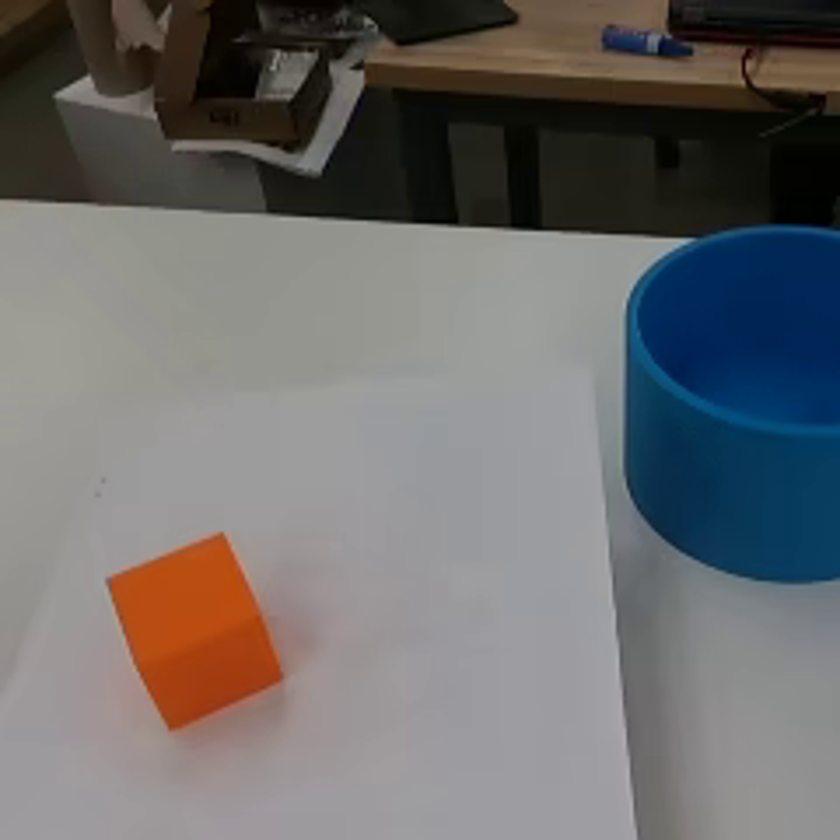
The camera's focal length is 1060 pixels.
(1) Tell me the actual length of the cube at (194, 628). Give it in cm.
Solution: I'd say 5.6 cm.
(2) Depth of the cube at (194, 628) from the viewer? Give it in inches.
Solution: Roughly 13.6 in.
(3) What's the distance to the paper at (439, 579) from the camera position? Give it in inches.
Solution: The paper at (439, 579) sits about 16.0 in away.
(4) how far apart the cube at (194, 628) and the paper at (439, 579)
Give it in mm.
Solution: The distance is about 94 mm.
